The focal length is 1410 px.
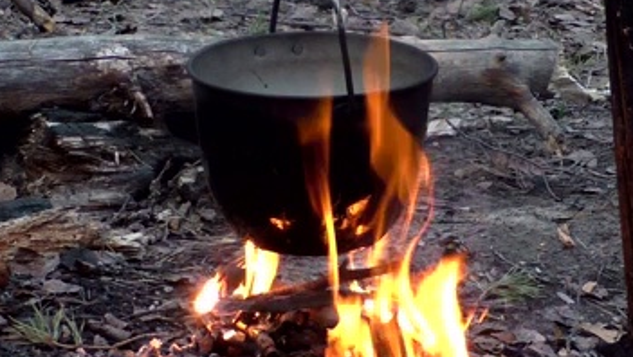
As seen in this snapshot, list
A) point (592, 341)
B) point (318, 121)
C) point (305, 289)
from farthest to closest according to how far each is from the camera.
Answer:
point (592, 341), point (305, 289), point (318, 121)

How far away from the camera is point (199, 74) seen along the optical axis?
3.46 m

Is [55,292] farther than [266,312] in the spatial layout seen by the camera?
Yes

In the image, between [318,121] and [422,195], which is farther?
[422,195]

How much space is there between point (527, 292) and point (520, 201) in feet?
2.94

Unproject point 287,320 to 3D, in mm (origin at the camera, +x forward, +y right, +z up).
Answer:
(4074, -83, -409)

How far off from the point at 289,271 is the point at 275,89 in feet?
5.22

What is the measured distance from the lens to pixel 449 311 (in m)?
4.09

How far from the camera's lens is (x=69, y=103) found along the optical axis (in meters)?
5.83

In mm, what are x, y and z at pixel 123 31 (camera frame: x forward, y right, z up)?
(7276, -994, 757)

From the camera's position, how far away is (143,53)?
5.88 meters

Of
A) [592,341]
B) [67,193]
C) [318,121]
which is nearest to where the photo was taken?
[318,121]

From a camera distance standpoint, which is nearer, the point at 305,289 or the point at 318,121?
the point at 318,121

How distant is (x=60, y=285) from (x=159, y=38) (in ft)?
4.41

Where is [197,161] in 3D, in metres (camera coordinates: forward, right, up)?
(5.90, -0.50, 0.07)

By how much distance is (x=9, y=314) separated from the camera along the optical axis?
4871 mm

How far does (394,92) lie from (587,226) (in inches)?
106

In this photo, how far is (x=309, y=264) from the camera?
5309 millimetres

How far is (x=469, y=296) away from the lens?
5.09 metres

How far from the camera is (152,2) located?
782cm

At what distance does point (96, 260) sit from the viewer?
17.2 feet

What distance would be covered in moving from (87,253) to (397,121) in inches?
91.3

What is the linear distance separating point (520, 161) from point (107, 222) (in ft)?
6.05
